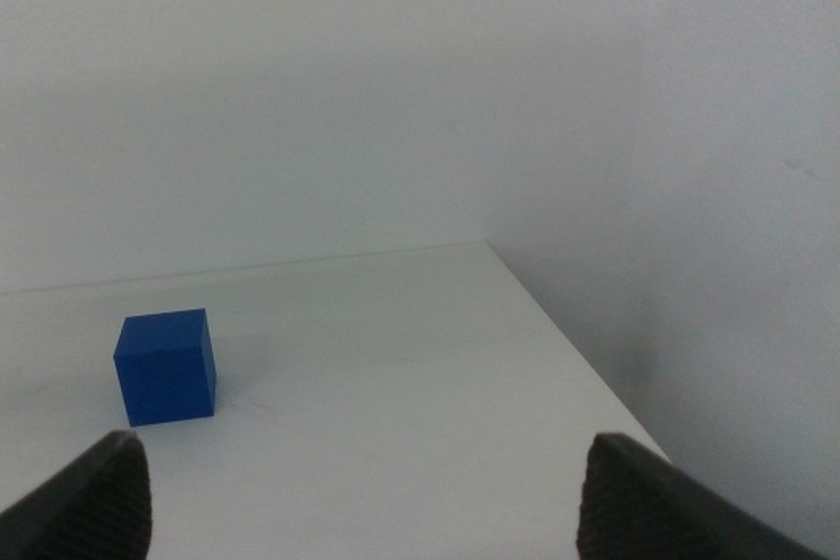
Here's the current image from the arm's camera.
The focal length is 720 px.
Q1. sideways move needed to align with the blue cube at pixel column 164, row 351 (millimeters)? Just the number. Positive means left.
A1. +104

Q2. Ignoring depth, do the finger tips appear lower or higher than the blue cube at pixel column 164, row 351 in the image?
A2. lower

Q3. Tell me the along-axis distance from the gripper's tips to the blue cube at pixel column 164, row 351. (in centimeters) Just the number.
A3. 28.8

